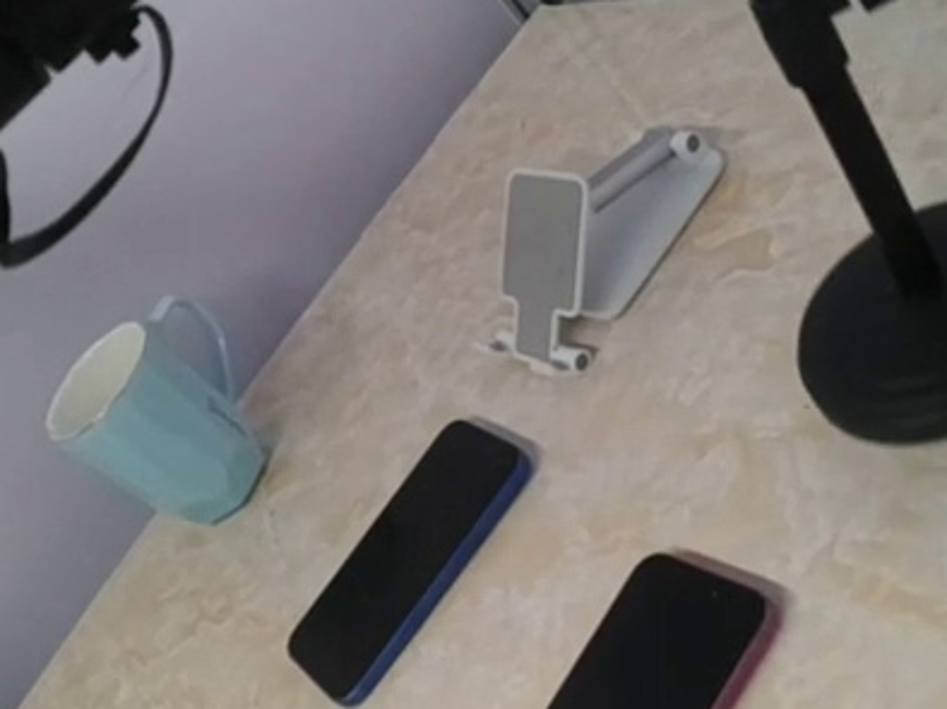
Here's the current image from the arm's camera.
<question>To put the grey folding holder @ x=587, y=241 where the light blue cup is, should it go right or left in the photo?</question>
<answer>Left.</answer>
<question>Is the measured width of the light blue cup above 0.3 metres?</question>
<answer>No.</answer>
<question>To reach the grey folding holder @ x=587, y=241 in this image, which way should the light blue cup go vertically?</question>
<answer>Up.</answer>
